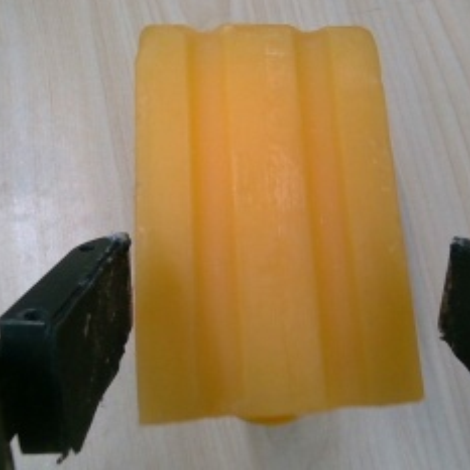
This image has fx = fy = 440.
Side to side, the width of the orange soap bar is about 7 centimetres.
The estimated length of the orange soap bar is 11 centimetres.
